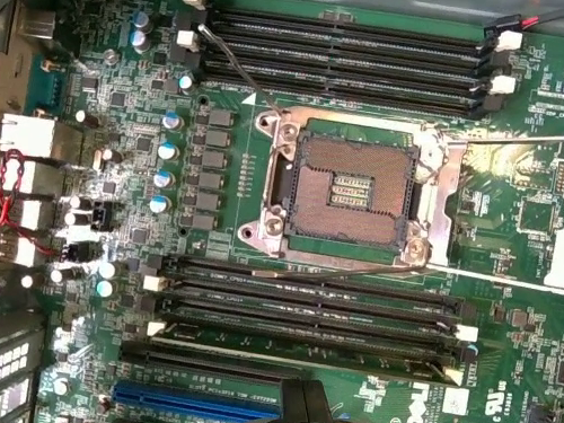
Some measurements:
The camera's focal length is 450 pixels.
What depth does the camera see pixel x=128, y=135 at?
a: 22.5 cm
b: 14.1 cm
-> a
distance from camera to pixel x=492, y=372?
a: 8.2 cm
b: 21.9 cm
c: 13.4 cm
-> b
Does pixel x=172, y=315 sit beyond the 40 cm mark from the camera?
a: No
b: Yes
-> a
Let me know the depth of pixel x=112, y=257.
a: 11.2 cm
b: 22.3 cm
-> b
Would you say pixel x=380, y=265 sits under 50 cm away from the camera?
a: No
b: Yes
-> b
